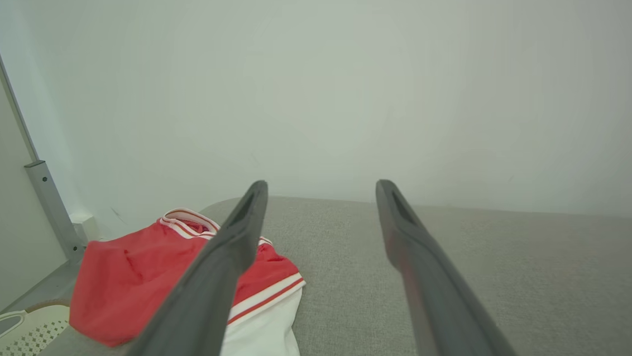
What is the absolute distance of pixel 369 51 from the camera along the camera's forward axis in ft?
1.780

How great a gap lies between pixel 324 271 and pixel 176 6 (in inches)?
24.80

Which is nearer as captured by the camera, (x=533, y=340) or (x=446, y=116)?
(x=533, y=340)

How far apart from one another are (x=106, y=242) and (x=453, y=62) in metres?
0.634

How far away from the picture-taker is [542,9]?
0.466 metres

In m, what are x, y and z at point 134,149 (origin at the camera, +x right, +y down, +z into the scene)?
(-0.484, -0.076, 0.726)

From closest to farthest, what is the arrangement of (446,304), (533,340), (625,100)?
(446,304) → (533,340) → (625,100)

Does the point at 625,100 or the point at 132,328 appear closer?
the point at 132,328

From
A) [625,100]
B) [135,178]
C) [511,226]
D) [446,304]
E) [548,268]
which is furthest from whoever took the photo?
[135,178]

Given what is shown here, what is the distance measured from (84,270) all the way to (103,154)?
60.7 centimetres

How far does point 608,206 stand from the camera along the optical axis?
21.61 inches

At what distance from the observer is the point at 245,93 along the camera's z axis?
2.027 ft

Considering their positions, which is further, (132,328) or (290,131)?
(290,131)

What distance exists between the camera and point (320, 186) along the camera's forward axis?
65.8 cm

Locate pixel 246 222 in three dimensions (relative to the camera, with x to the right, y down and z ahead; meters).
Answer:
(-0.021, 0.014, 0.084)

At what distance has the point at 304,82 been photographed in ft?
1.923

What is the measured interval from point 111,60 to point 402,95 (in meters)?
0.690

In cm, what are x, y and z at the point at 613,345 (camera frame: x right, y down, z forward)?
(25.6, 14.4, 21.4)

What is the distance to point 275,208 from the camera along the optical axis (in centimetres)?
48.3

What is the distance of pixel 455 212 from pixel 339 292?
263mm

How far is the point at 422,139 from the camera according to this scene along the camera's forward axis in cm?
57.8

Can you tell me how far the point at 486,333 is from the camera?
53 mm

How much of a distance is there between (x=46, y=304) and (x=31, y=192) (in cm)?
30.7
